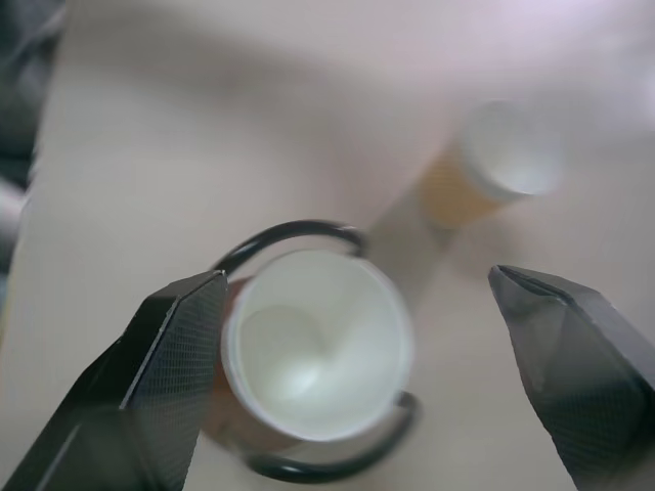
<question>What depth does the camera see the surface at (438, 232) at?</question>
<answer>0.342 metres.</answer>
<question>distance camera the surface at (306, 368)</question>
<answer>0.244 metres.</answer>
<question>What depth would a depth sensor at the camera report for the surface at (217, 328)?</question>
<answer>0.093 metres.</answer>
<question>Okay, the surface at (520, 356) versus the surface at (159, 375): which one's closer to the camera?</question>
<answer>The surface at (159, 375).</answer>
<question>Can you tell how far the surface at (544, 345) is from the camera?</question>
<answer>0.077 metres.</answer>
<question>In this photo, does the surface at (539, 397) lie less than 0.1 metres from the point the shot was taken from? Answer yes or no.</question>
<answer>Yes.</answer>
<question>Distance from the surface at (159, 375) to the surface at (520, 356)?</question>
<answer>0.073 metres.</answer>
